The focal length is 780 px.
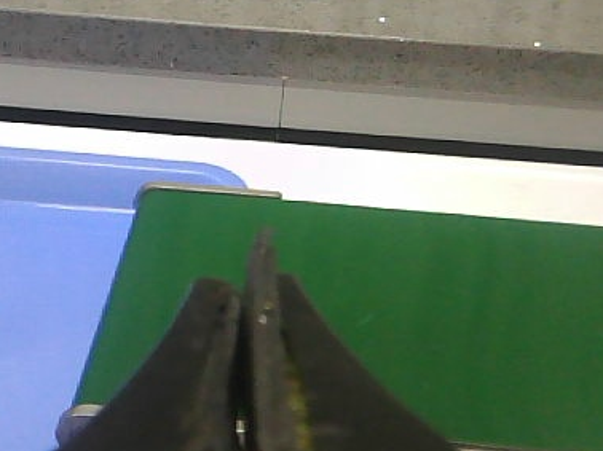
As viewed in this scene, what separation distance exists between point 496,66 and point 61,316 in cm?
34.7

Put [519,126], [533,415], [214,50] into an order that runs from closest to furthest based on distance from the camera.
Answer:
1. [533,415]
2. [214,50]
3. [519,126]

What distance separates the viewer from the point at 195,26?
1.813ft

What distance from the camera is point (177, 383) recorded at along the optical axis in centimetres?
8.6

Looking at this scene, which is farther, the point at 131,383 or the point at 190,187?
the point at 190,187

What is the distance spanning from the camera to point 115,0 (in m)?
0.572

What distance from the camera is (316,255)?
0.399 meters

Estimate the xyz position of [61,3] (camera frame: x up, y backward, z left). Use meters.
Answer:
(0.164, -0.559, 0.178)

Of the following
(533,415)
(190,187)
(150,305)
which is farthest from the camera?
(190,187)

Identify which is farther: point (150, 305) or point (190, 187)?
point (190, 187)

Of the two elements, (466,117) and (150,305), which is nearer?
(150,305)

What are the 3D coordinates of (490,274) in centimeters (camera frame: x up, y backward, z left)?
(-2.4, -39.9, -9.2)

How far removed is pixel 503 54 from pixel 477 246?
20.5cm

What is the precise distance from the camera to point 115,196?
20.13 inches

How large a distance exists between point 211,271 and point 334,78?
0.809ft

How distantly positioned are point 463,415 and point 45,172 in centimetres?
31.0

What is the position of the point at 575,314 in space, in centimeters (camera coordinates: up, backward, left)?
(-4.0, -38.1, -12.6)

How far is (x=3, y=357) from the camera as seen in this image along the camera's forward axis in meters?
0.409

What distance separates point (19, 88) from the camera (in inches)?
23.17

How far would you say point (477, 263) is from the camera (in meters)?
0.405

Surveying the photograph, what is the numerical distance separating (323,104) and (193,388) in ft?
1.716

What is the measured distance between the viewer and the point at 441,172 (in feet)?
1.937

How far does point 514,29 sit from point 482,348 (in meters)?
0.307
